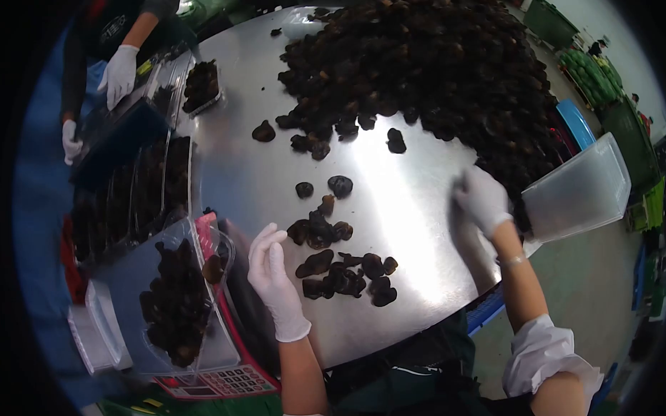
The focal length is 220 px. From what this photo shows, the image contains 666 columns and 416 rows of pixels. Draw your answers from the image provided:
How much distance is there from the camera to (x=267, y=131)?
0.401 meters

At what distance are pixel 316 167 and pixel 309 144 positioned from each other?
4.3 cm

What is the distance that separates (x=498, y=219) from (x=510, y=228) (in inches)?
1.11

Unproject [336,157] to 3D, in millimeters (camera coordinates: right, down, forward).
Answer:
(6, -92, 390)

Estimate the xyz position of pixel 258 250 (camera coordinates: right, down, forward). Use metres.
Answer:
(-0.098, 0.055, 0.273)

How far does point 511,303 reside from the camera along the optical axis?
246 mm

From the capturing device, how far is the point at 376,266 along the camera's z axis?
1.065ft

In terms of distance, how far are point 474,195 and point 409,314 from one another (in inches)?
8.65

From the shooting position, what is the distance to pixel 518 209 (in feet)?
1.120

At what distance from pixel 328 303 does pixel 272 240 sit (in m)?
0.141

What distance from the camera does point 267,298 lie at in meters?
0.260

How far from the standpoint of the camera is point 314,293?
0.324 meters

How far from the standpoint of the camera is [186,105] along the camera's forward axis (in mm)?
446

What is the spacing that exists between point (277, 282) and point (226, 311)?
0.316 feet

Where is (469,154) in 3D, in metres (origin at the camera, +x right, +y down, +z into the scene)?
(0.282, -0.113, 0.383)

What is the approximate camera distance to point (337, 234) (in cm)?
34.1

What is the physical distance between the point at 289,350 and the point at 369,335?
0.131 metres

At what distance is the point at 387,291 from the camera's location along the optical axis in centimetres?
31.2
